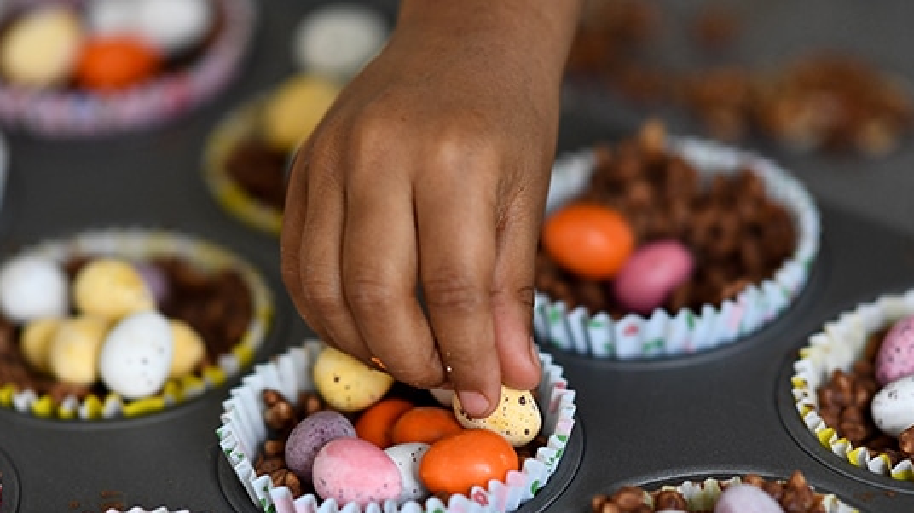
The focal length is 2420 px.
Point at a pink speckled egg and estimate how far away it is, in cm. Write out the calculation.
Pixel: (355, 472)
Opposite edges: (314, 464), (401, 483)
Span in the image = sqrt((401 - 314)^2 + (483 - 464)^2) = 89 px
Physical span: about 1.9 cm
Distance = focal length * physical span / span in the image = 2420 * 1.9 / 89 = 51.7 cm
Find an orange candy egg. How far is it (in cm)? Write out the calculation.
Pixel: (468, 461)
Opposite edges: (420, 472), (515, 450)
Span in the image = sqrt((515 - 420)^2 + (472 - 450)^2) = 98 px
Physical span: about 2.1 cm
Distance = focal length * physical span / span in the image = 2420 * 2.1 / 98 = 51.9 cm
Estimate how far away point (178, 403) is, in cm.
56.9
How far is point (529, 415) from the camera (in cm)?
53.2
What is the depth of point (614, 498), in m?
0.511
